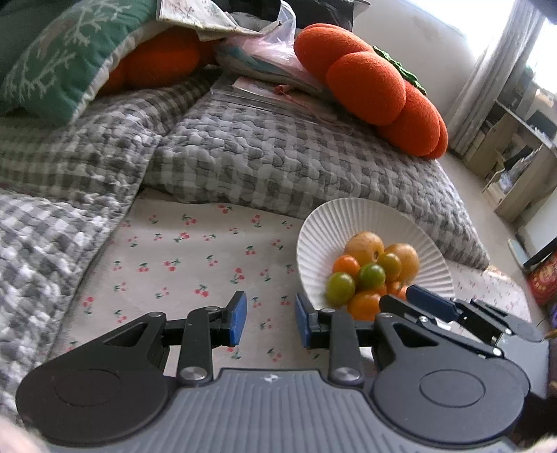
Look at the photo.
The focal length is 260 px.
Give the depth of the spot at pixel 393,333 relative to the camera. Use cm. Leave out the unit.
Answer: 7.8
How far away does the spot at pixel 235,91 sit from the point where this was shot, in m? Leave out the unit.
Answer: 0.368
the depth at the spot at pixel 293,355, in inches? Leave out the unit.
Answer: 9.0
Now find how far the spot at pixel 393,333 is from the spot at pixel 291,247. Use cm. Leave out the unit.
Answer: 22.5
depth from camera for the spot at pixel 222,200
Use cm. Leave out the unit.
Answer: 31.9
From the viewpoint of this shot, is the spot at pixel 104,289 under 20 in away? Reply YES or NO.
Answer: YES.
